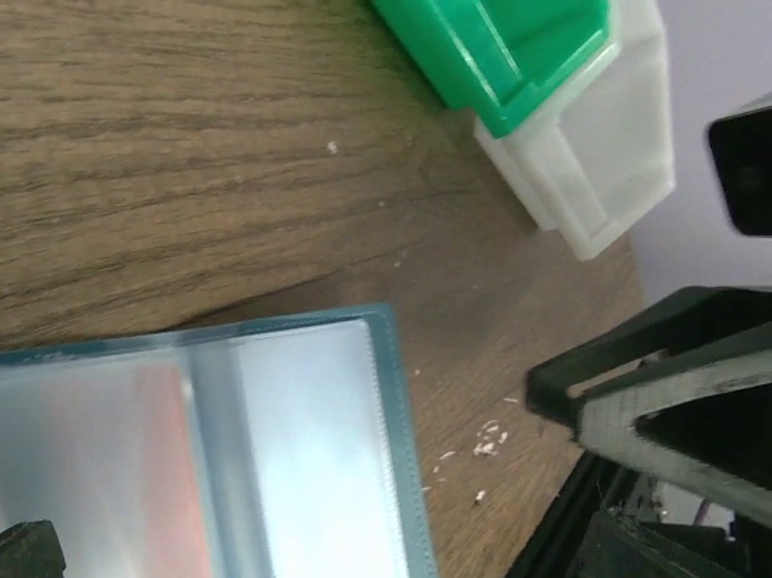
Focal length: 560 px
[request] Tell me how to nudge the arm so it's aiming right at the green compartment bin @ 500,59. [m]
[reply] Right by 0.085 m, up by 0.085 m
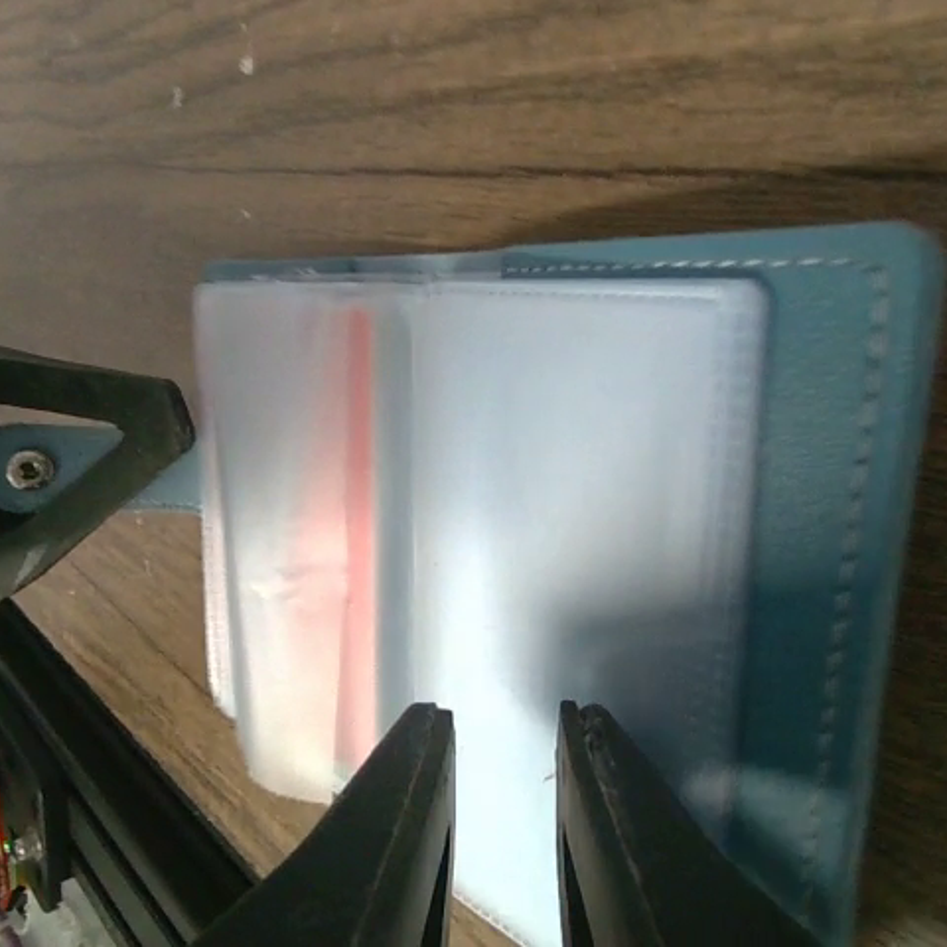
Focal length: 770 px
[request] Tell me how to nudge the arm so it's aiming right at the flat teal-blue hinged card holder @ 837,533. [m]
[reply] Right by 0.035 m, up by 0.031 m
